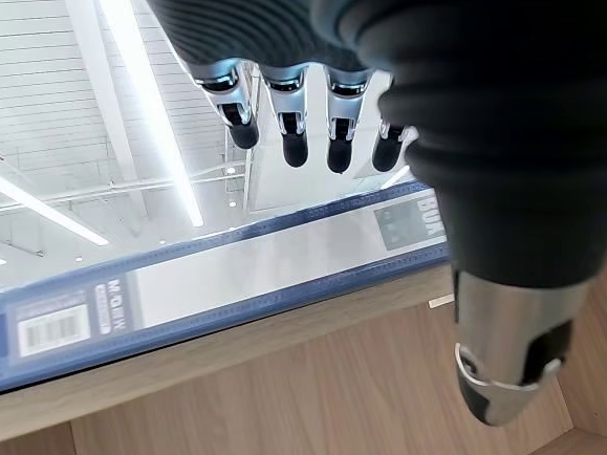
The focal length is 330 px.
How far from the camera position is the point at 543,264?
58mm

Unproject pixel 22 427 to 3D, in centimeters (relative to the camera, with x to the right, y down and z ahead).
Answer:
(-12.1, 8.7, 14.2)

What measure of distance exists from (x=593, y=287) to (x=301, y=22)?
583mm

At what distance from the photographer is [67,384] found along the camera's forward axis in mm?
143

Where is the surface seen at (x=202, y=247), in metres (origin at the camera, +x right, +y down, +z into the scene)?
(-0.047, 0.010, 0.155)

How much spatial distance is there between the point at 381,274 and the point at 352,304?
20 mm

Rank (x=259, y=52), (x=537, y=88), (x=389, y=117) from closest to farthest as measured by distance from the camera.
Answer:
(x=537, y=88)
(x=389, y=117)
(x=259, y=52)

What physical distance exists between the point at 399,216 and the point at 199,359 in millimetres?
116

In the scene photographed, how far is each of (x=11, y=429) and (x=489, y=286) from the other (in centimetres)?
19.5

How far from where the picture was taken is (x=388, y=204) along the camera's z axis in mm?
164

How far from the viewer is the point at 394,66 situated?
5.9 cm

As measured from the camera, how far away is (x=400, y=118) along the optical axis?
0.063 m

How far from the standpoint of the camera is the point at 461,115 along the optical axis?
5.3cm

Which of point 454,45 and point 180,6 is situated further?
point 180,6

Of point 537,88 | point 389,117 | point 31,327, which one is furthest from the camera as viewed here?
point 31,327

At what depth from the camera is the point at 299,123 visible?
6.27 inches

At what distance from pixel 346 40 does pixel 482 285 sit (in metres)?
0.057

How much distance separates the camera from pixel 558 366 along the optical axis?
0.070 m

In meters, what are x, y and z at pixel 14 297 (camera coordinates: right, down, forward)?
(-0.126, 0.031, 0.147)

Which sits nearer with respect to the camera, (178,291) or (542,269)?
(542,269)

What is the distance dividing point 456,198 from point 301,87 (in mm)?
110

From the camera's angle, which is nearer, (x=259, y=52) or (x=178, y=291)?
(x=259, y=52)

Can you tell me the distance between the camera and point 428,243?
0.161m
